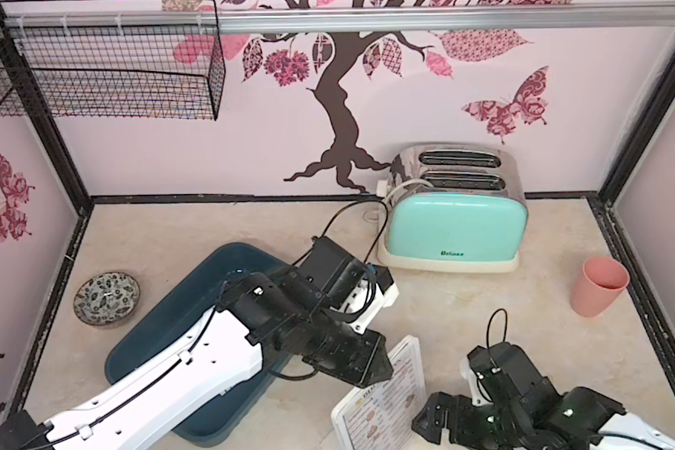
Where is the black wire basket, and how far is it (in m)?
(82, 58), 0.963 m
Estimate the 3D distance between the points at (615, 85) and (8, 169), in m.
1.164
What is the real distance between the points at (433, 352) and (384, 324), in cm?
10.3
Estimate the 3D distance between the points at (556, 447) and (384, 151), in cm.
75.8
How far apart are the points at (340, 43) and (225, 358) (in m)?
0.712
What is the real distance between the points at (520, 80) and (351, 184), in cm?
41.0
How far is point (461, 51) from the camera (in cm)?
103.1
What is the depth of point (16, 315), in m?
0.965
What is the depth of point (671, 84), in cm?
103.1
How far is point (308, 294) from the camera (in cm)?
57.4
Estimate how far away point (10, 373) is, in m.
0.986
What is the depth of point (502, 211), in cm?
100.1
